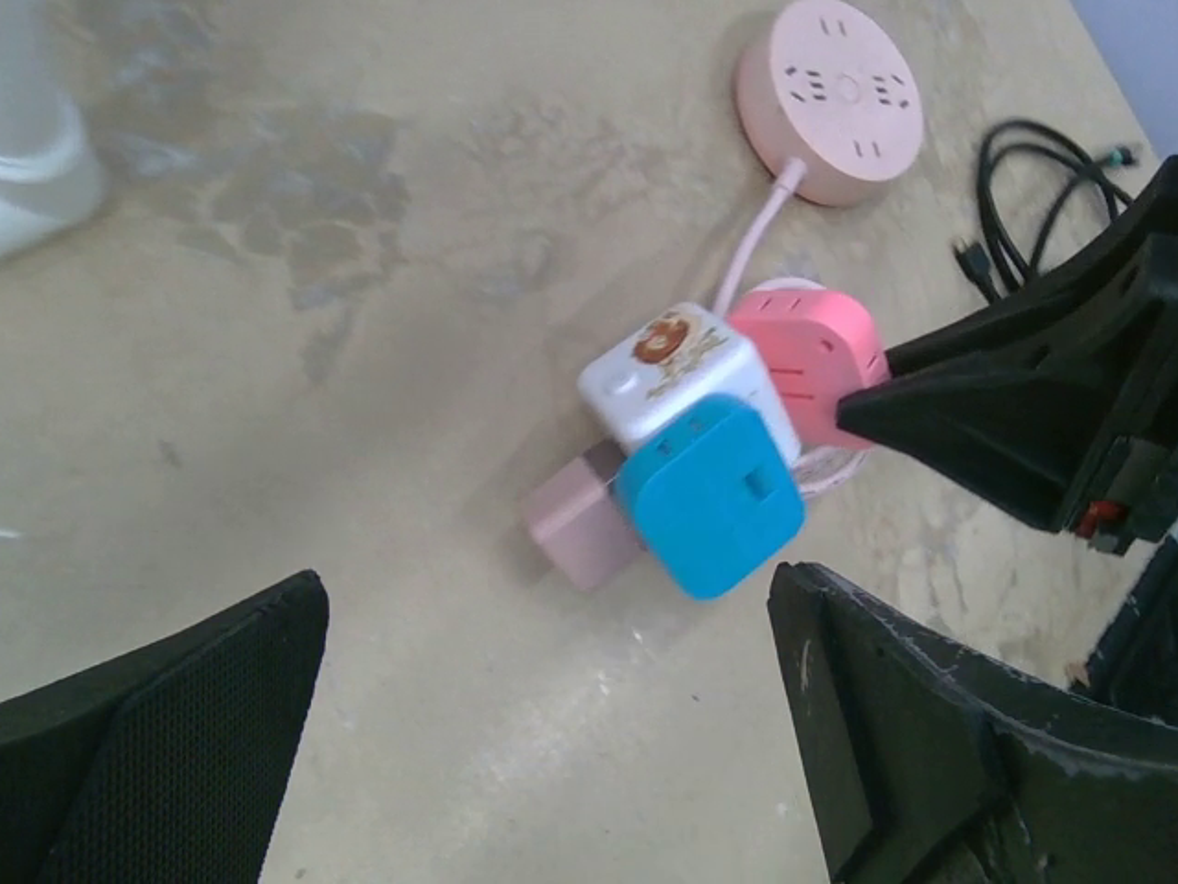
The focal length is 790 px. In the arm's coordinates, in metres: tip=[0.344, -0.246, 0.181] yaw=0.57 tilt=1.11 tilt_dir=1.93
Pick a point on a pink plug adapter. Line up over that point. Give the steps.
Pink plug adapter: at (582, 533)
Going straight down, the gripper lands at: (405, 601)
Offset right in the image ~ 0.053 m
Offset up in the image ~ 0.025 m
Image right, in the arm's axes = (cos(yaw), sin(yaw)) = (cos(0.57), sin(0.57)) = (0.842, 0.540)
Image up, in the arm's axes = (-sin(yaw), cos(yaw)) = (-0.540, 0.842)
Move = offset right * image right + offset up * image up = 0.053 * (0.842, 0.540) + 0.025 * (-0.540, 0.842) = (0.031, 0.050) m
Target = tip + move = (0.344, -0.246) + (0.031, 0.050) = (0.375, -0.196) m
Distance to move = sqrt(0.031**2 + 0.050**2) = 0.059 m
Lined up before the move (within 0.02 m)? 0.059 >= 0.02, so no
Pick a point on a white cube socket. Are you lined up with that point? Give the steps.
White cube socket: at (685, 360)
Going straight down, the gripper lands at: (405, 601)
Offset right in the image ~ 0.078 m
Offset up in the image ~ 0.082 m
Image right, in the arm's axes = (cos(yaw), sin(yaw)) = (cos(0.57), sin(0.57)) = (0.842, 0.540)
Image up, in the arm's axes = (-sin(yaw), cos(yaw)) = (-0.540, 0.842)
Move = offset right * image right + offset up * image up = 0.078 * (0.842, 0.540) + 0.082 * (-0.540, 0.842) = (0.021, 0.111) m
Target = tip + move = (0.344, -0.246) + (0.021, 0.111) = (0.365, -0.135) m
Distance to move = sqrt(0.021**2 + 0.111**2) = 0.113 m
Lined up (within 0.02 m)? 0.113 >= 0.02, so no
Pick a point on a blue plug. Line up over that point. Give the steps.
Blue plug: at (702, 487)
Going straight down, the gripper lands at: (405, 601)
Offset right in the image ~ 0.080 m
Offset up in the image ~ 0.037 m
Image right, in the arm's axes = (cos(yaw), sin(yaw)) = (cos(0.57), sin(0.57)) = (0.842, 0.540)
Image up, in the arm's axes = (-sin(yaw), cos(yaw)) = (-0.540, 0.842)
Move = offset right * image right + offset up * image up = 0.080 * (0.842, 0.540) + 0.037 * (-0.540, 0.842) = (0.047, 0.074) m
Target = tip + move = (0.344, -0.246) + (0.047, 0.074) = (0.391, -0.172) m
Distance to move = sqrt(0.047**2 + 0.074**2) = 0.088 m
Lined up before the move (within 0.02 m)? 0.088 >= 0.02, so no
